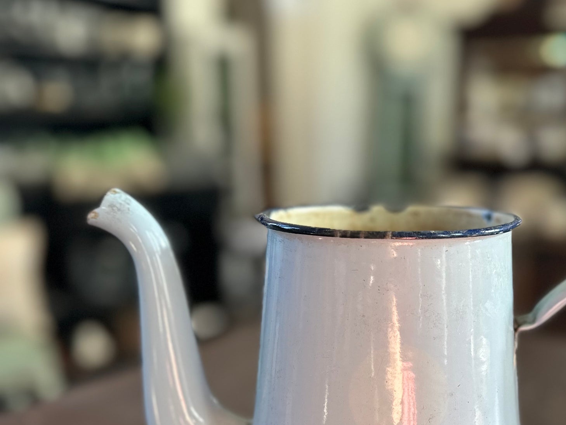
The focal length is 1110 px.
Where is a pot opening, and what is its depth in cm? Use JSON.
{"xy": [390, 221], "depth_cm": 46.9}
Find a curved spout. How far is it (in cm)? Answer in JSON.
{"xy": [177, 367], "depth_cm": 43.2}
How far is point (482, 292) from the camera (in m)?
0.396
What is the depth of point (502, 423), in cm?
41.2
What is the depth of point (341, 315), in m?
0.387
